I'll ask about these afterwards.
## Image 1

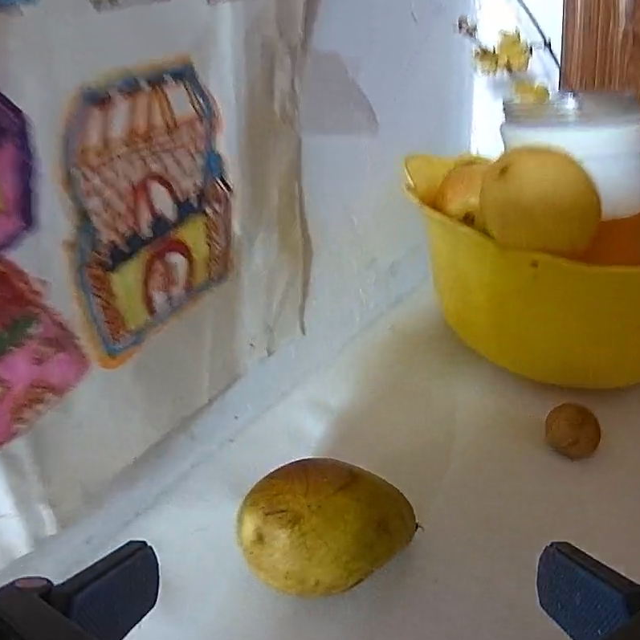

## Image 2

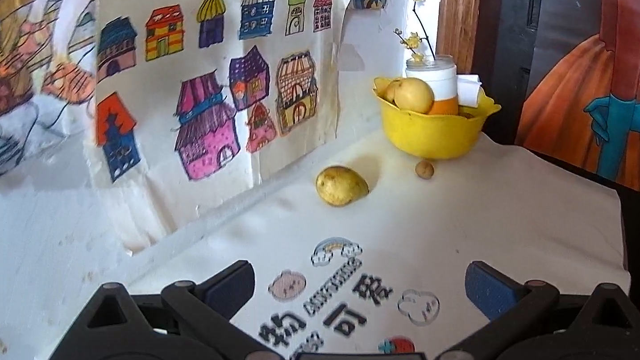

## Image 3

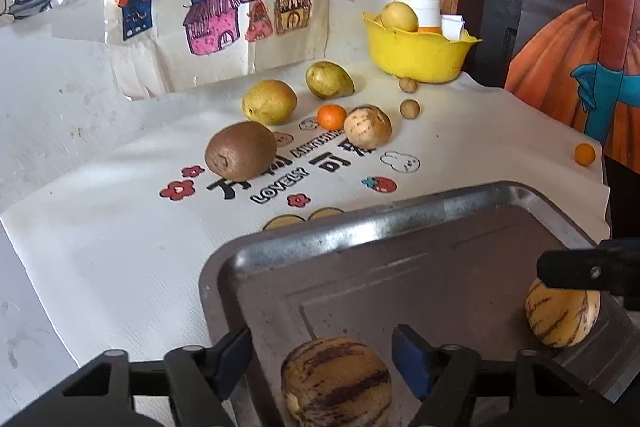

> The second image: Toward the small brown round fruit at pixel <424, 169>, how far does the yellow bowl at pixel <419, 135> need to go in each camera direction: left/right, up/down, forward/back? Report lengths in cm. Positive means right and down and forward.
[0.6, 5.3, -0.4]
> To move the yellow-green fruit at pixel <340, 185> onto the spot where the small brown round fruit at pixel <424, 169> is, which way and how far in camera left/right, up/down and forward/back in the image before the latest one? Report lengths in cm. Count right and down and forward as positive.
[12.2, -2.4, 8.3]
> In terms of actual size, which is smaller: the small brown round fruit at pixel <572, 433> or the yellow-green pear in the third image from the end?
small brown round fruit
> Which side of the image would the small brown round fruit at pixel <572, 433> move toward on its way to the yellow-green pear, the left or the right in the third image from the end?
left
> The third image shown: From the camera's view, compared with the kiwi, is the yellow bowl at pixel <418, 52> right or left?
right
